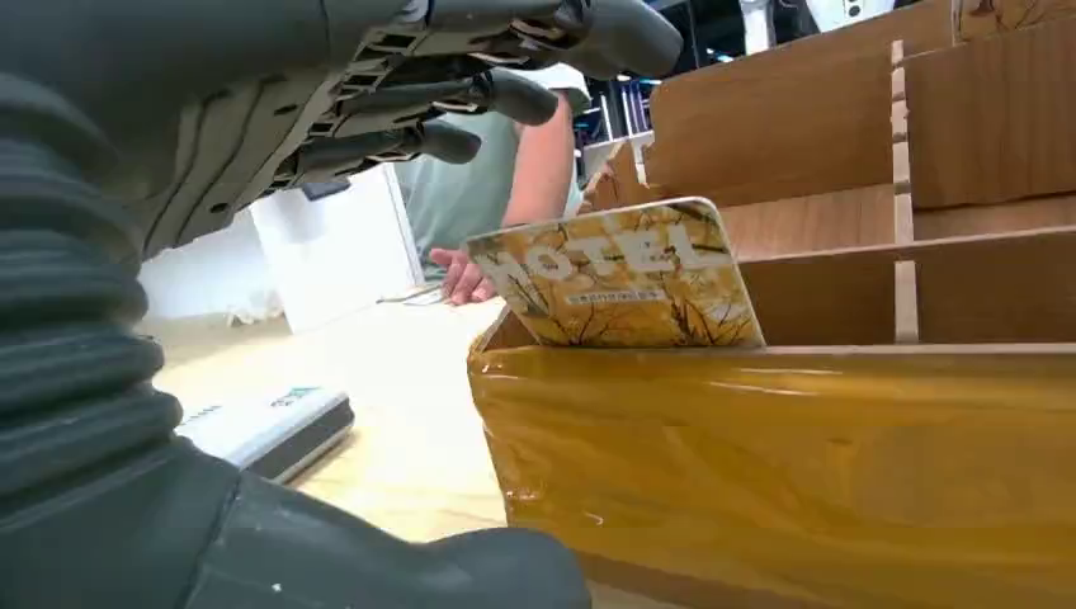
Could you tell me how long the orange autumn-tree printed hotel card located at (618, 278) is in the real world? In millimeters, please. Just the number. 53
